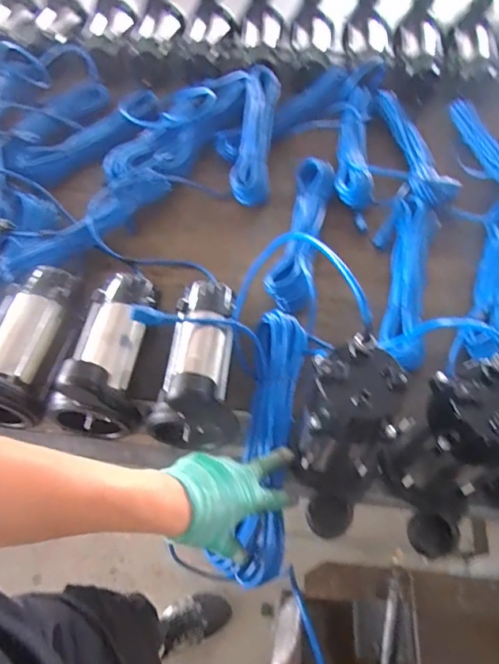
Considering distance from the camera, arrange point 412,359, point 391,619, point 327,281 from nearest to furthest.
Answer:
point 391,619
point 412,359
point 327,281

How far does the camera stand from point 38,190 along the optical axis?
0.851m

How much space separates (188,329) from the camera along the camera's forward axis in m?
0.641

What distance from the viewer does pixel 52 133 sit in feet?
3.210

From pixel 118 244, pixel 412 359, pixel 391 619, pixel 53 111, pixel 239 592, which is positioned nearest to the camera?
pixel 391 619

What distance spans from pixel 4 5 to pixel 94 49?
1.115 ft

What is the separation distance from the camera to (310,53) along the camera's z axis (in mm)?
1018

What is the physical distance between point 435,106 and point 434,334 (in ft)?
2.103

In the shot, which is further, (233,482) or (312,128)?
(312,128)

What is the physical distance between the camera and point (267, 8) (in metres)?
1.116

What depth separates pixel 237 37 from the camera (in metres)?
1.157

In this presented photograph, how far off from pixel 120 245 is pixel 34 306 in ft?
0.812

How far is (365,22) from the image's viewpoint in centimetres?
108.1

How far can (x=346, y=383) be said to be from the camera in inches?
17.48

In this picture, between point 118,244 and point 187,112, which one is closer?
point 118,244

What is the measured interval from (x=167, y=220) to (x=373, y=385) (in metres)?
0.598

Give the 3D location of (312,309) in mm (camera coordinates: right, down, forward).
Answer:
(103, -37, 748)

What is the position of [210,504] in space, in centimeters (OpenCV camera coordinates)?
(-4.1, 18.0, 47.3)

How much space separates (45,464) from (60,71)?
40.72 inches

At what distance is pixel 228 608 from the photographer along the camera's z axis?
3.823ft

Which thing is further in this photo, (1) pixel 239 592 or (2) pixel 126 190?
(1) pixel 239 592

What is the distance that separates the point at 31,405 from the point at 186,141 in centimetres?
60.3

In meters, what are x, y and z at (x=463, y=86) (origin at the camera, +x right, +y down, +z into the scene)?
(0.485, -0.558, 1.031)
